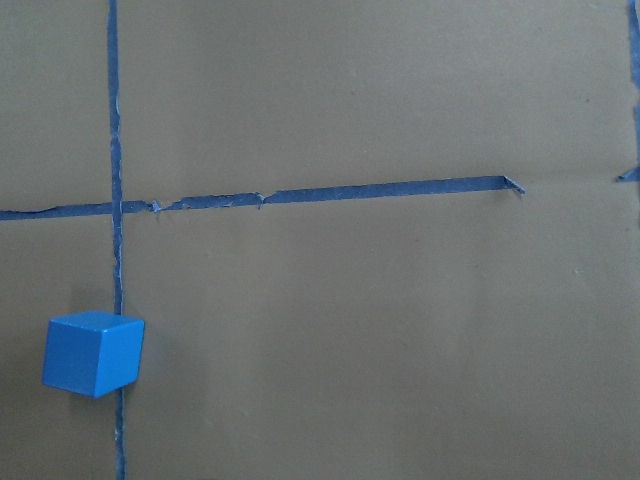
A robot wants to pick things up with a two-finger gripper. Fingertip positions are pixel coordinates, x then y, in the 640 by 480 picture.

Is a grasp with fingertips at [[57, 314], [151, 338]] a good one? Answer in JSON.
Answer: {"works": true}

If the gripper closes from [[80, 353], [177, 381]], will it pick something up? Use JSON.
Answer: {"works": false, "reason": "finger_hits_object"}

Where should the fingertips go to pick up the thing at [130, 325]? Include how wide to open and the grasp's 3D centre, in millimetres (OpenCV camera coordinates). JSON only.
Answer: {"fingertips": [[80, 399], [126, 298]], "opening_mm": 90, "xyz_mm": [-171, 87, 362]}

